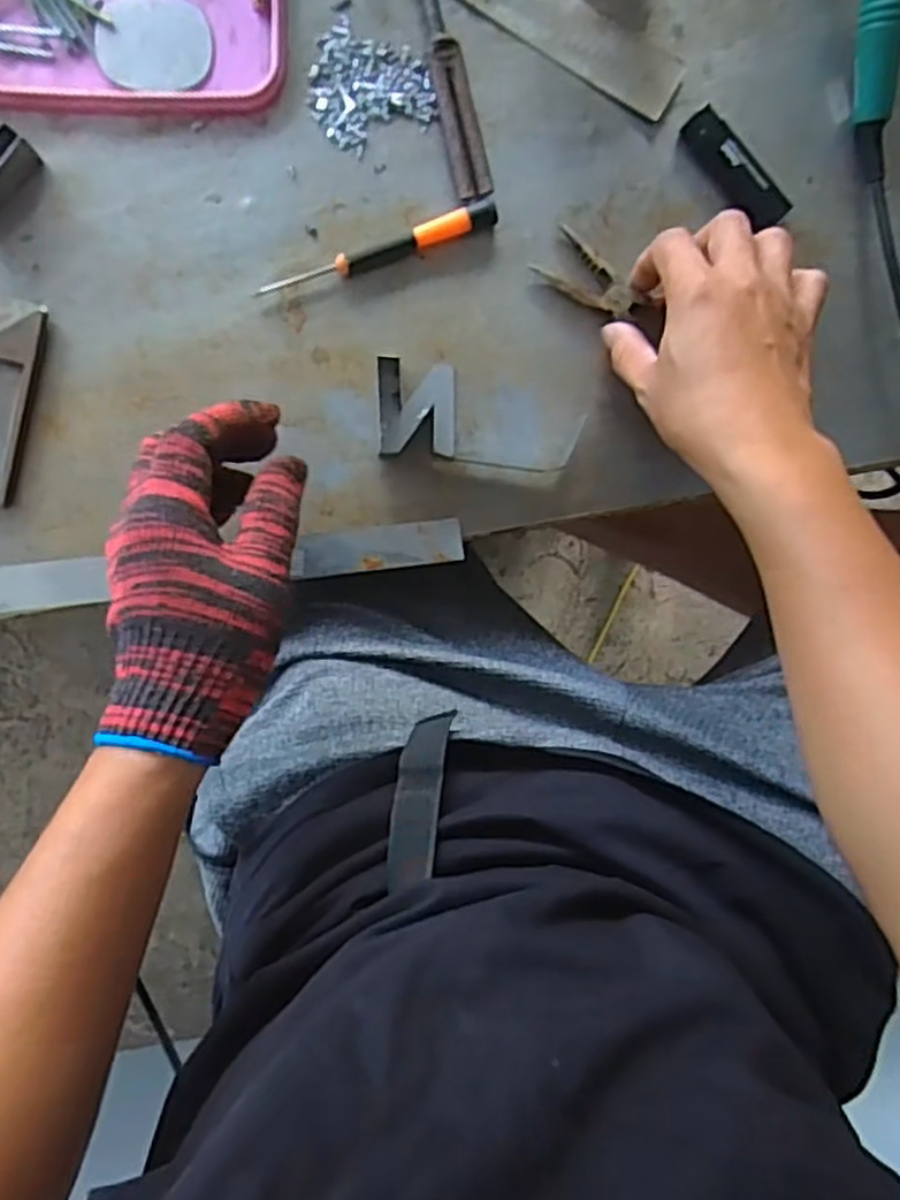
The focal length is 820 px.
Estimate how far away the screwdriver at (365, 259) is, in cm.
46.9
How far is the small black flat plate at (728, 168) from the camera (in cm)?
48.3
